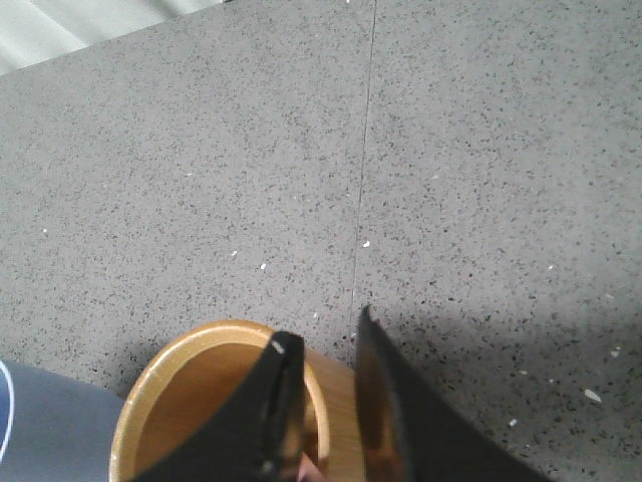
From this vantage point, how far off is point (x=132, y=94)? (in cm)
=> About 50 centimeters
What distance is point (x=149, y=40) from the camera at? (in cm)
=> About 53 centimeters
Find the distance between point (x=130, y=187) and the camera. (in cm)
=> About 44 centimeters
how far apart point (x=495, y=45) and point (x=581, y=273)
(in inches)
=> About 7 inches
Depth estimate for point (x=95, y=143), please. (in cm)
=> About 49 centimeters
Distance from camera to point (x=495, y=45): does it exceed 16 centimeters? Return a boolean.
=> True
